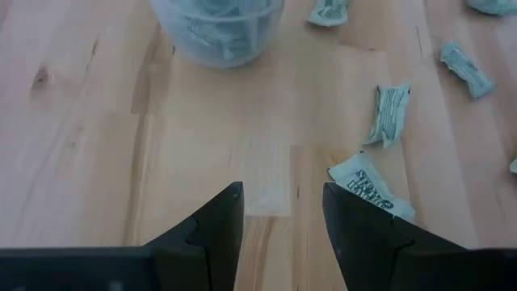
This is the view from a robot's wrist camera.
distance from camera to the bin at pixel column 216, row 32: 0.15 m
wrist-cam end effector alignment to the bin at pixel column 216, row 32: 0.04 m left, then 0.07 m up
